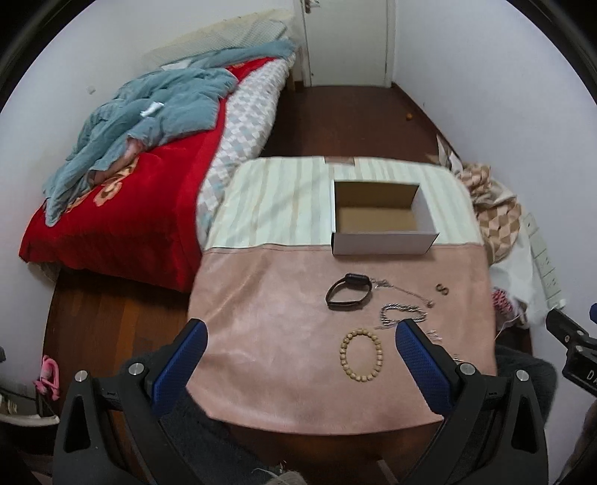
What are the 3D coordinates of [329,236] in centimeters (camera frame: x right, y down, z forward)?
(5.6, -3.1, 43.1)

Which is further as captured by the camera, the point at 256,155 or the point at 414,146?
the point at 414,146

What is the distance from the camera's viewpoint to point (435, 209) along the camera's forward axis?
1.448ft

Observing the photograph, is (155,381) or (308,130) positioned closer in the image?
(155,381)

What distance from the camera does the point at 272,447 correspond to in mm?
566

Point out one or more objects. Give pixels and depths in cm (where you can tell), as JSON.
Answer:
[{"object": "pink cloth", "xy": [280, 335], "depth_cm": 34.5}, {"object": "chunky silver bracelet", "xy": [403, 313]}, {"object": "black wristband", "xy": [349, 294], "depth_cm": 37.0}, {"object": "open empty cardboard box", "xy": [384, 220], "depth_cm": 43.7}, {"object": "red blanket", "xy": [130, 208], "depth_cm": 47.6}, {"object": "thin silver chain", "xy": [404, 289]}]

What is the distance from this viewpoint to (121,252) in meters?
0.558

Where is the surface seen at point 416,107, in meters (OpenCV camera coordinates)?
(1.004, -1.257, 1.486)

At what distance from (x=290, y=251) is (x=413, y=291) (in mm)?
234

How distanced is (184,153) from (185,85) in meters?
0.540

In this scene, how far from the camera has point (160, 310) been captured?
33.69 inches

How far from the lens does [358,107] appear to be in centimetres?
159.8

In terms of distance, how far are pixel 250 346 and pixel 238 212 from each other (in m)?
0.280

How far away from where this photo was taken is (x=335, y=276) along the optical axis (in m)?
0.390

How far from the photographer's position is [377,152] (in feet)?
4.123

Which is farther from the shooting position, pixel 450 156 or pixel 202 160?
pixel 450 156

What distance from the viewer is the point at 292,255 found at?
41.7cm

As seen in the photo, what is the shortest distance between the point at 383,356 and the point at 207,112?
832 mm
